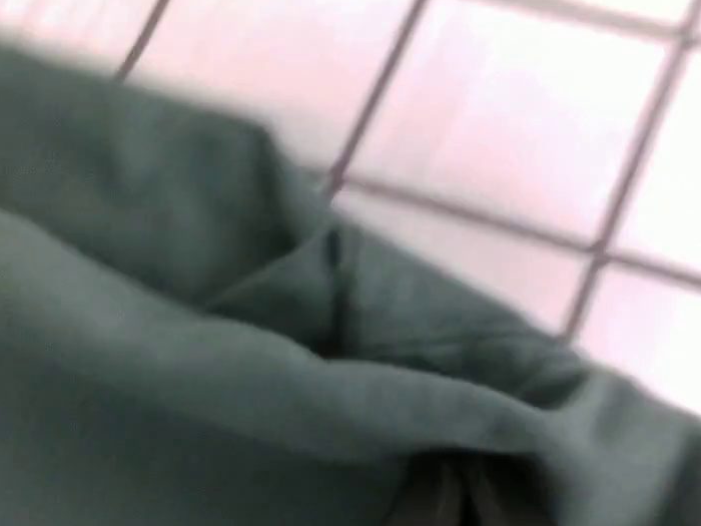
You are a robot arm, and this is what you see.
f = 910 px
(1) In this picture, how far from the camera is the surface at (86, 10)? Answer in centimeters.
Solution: 18.3 centimeters, roughly.
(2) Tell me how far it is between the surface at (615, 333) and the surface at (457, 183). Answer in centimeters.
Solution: About 3.7 centimeters.
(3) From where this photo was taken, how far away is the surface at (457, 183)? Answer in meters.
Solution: It's roughly 0.154 meters from the lens.
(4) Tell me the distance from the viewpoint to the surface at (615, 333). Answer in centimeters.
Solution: 13.8 centimeters or so.
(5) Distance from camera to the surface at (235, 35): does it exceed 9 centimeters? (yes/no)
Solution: yes
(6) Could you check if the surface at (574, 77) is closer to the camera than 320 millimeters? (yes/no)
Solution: yes
